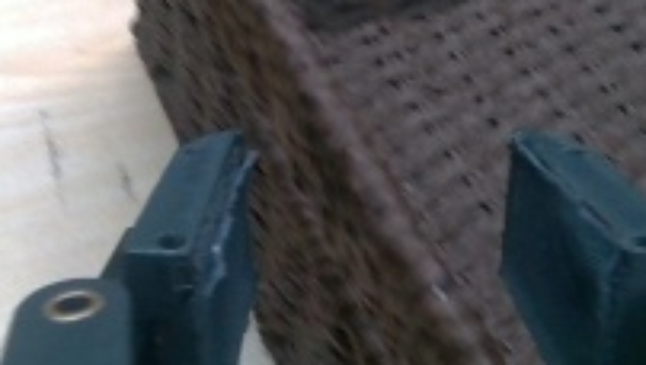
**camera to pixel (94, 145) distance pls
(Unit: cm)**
23.5 centimetres

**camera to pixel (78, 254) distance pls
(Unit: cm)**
21.3 centimetres

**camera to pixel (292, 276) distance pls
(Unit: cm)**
15.0 centimetres

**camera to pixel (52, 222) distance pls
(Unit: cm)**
21.8 centimetres

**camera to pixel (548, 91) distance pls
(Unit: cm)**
26.0 centimetres

